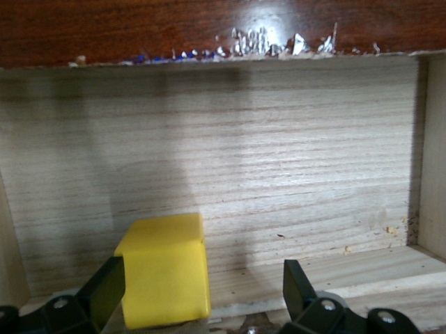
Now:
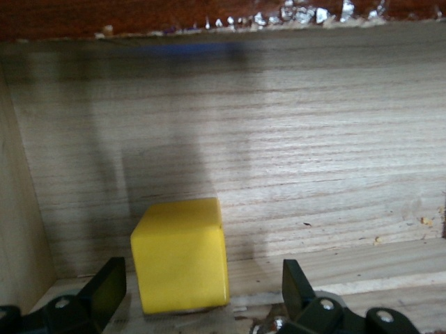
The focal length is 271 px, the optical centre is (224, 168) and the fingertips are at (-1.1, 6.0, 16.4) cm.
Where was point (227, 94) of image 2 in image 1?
[201, 113]
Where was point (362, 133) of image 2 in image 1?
[330, 149]
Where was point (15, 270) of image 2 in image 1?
out of view
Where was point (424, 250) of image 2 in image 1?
[389, 257]
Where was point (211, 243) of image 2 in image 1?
[193, 256]
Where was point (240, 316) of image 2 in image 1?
[214, 328]
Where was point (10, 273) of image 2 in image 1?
out of view
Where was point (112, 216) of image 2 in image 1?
[89, 232]
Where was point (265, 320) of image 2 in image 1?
[239, 330]
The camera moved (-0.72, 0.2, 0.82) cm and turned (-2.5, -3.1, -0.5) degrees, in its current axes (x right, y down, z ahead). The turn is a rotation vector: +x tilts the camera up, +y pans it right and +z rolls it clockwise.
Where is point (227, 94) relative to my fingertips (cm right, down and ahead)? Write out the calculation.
Match in image 1: (201, 113)
Lens distortion: small
With the camera's turn undone = (201, 113) rotated by (2.5, 3.1, 0.5) degrees = (216, 101)
Shift in x = 216 - 227 = -11 px
Pixels from centre = 216 - 224 = -8 px
Depth = (focal length · move right - pixels from centre · move ahead) / shift = (271 · (-0.72) - (-8) · 0.82) / (-11) = (-195.12 - (-6.56)) / (-11) = -188.56 / (-11) = 17.1 cm
Right of the camera = (x - centre x) · depth / focal length = (227 - 224) · 17.1 / 271 = 0.2 cm
Down from the camera = (y - centre y) · depth / focal length = (94 - 168) · 17.1 / 271 = -4.7 cm
From the fingertips = (right, down, depth) - fingertips = (0.2, -4.7, 17.1) - (-1.1, 6.0, 16.4) = (1.3, -10.7, 0.7) cm
Would the fingertips close on that exact spot? no
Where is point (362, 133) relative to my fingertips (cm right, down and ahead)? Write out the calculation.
Match in image 1: (330, 149)
Lens distortion: small, but the point shifts too little to triangulate reliably
Depth by eye ≈ 19.0 cm
Right of the camera = (x - centre x) · depth / focal length = (362 - 224) · 19.0 / 271 = 9.7 cm
Down from the camera = (y - centre y) · depth / focal length = (133 - 168) · 19.0 / 271 = -2.5 cm
From the fingertips = (right, down, depth) - fingertips = (9.7, -2.5, 19.0) - (-1.1, 6.0, 16.4) = (10.8, -8.5, 2.6) cm
Would the fingertips close on that exact spot? no
